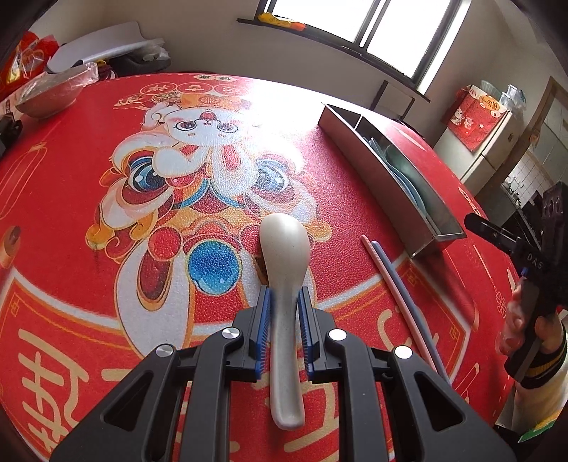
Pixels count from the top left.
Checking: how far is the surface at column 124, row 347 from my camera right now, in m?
Around 0.085 meters
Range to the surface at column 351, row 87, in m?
Around 1.139 meters
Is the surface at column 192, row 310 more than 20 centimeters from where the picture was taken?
Nope
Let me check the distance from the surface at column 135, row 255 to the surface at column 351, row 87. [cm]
Around 152.4 centimeters
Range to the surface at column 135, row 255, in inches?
Around 4.7 inches
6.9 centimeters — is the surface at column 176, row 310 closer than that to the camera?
Nope
